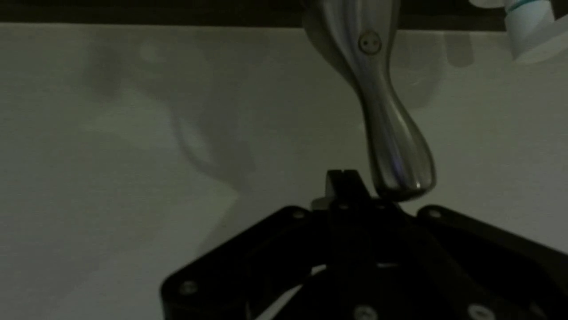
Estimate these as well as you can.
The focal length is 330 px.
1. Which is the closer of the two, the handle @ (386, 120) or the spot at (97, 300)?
The handle @ (386, 120) is nearer.
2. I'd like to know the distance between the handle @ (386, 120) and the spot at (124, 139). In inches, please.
Approximately 8 inches.
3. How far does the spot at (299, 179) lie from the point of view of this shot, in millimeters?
Estimated at 255 millimeters.
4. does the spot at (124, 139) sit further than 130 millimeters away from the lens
yes
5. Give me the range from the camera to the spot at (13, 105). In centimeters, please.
It's about 24 centimeters away.
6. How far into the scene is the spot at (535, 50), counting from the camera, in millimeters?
It's 191 millimeters away.
